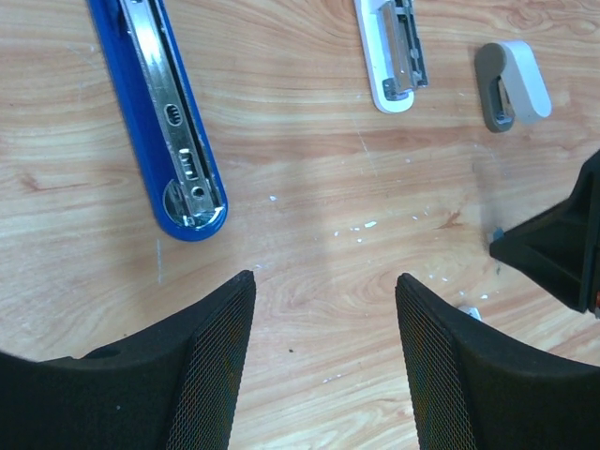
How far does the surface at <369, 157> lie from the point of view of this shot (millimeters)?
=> Around 266 millimeters
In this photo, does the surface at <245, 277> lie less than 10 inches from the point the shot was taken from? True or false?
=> True
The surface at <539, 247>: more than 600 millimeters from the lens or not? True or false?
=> False
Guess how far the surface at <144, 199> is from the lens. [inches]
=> Around 8.3 inches
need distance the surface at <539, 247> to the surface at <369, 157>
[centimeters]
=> Around 12.6 centimeters
